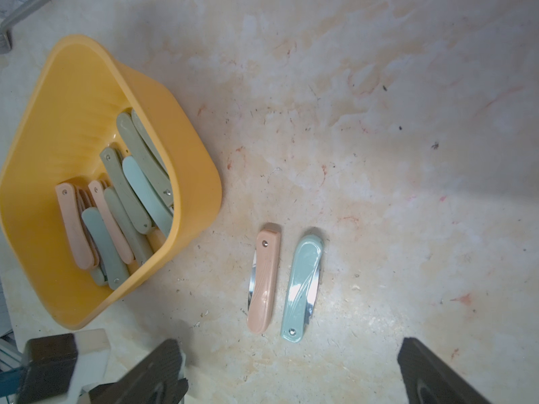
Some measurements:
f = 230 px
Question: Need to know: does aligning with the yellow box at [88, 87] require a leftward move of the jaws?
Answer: yes

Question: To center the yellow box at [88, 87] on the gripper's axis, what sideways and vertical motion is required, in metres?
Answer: left 0.172 metres and up 0.091 metres

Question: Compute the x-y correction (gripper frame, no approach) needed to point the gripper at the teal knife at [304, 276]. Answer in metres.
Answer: right 0.009 metres and down 0.043 metres

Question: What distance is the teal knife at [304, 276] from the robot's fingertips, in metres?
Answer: about 0.098 metres

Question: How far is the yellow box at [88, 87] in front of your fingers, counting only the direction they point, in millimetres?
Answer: about 149 millimetres

